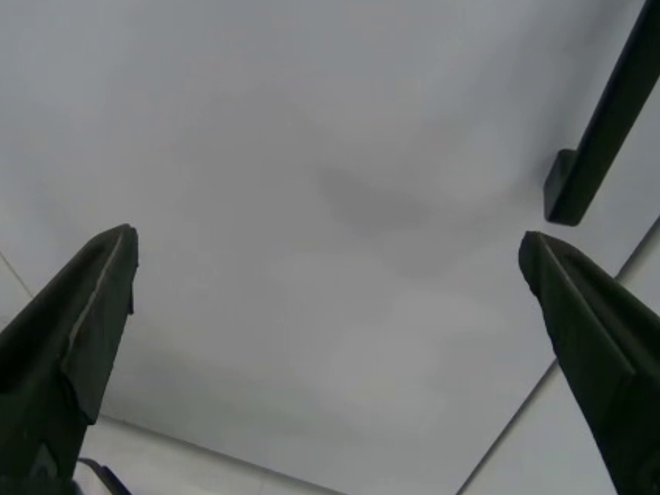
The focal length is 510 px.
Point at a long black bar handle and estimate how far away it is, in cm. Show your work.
Pixel: (621, 93)
Endpoints: (605, 87), (642, 107)
Span in the image = sqrt((642 - 605)^2 + (107 - 87)^2) = 42 px
Physical span: about 1.2 cm
Depth = focal length * physical span / span in the image = 510 * 1.2 / 42 = 14.6 cm
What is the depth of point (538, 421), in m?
0.325
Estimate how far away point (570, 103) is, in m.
0.176
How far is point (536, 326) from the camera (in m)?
0.266
